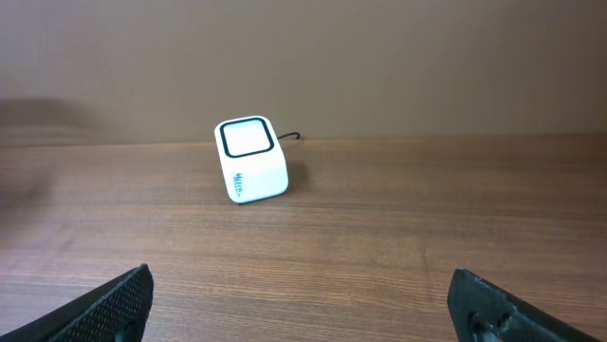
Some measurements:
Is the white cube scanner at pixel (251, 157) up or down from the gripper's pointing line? down
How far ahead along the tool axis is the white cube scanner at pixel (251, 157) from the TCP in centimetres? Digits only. 32.8
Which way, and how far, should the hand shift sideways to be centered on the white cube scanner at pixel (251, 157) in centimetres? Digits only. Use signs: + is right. -7.1
